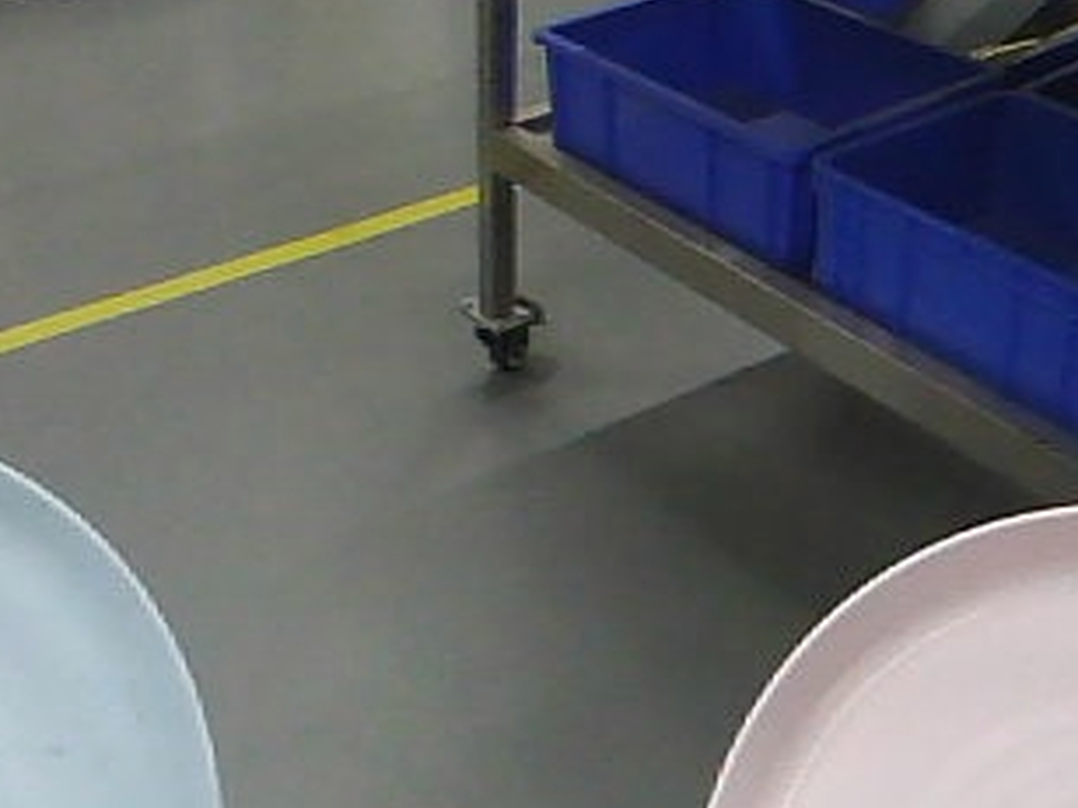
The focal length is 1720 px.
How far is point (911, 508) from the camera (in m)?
2.155
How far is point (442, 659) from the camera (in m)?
1.964
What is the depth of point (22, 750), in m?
0.363
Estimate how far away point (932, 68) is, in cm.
204.3
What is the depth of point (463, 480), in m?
2.231
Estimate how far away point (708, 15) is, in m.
2.290
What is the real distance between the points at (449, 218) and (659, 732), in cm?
125.4
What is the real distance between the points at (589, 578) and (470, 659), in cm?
19.2
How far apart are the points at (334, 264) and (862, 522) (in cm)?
99.4
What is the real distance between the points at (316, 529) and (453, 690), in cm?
31.4
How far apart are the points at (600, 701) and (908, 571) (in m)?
1.559
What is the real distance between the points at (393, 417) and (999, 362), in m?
0.927
